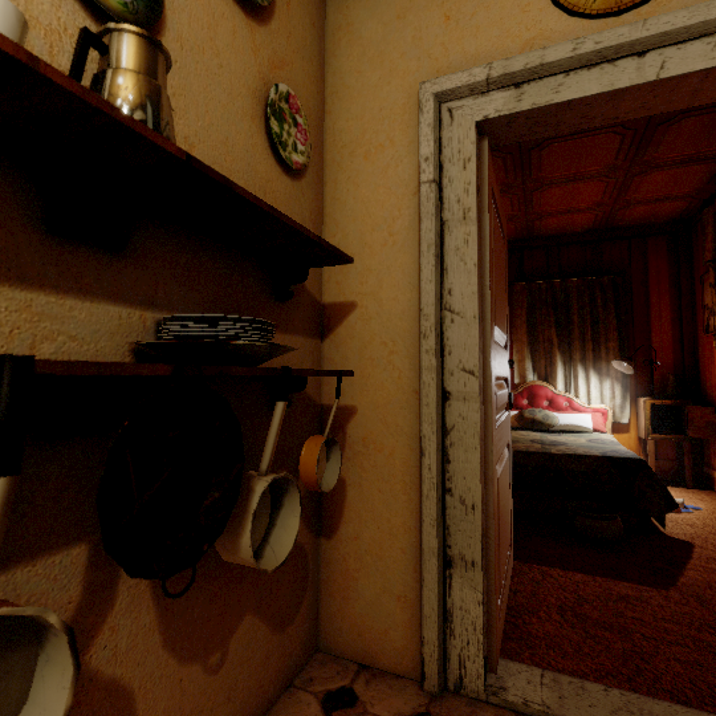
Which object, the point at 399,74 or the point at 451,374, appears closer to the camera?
the point at 451,374

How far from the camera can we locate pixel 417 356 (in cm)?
168

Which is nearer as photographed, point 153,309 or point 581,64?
point 153,309

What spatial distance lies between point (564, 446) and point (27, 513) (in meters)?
3.89

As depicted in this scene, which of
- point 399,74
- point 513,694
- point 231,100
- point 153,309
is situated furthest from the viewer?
point 399,74

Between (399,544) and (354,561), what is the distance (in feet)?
0.70

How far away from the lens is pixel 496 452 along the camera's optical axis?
1803 mm

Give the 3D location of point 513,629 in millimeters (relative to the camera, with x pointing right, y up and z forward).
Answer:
(701, -1219, 1975)

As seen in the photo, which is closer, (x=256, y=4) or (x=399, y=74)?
(x=256, y=4)

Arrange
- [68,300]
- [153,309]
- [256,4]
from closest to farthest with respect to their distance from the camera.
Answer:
[68,300] < [153,309] < [256,4]

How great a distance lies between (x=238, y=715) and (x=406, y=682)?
0.63 metres

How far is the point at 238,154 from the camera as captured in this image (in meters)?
1.33

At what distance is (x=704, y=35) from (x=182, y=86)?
5.36 ft

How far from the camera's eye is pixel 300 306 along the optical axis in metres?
1.69

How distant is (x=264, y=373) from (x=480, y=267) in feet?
3.53

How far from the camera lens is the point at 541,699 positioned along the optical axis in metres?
1.52

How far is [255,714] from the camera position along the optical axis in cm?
141

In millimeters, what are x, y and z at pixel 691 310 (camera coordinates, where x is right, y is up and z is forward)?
(3741, 537, 4835)

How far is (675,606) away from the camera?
7.20 feet

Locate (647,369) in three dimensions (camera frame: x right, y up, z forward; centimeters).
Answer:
(334, -12, 498)

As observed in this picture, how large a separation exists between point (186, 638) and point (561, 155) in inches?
154

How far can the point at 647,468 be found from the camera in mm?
3295

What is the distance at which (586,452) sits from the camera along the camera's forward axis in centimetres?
353
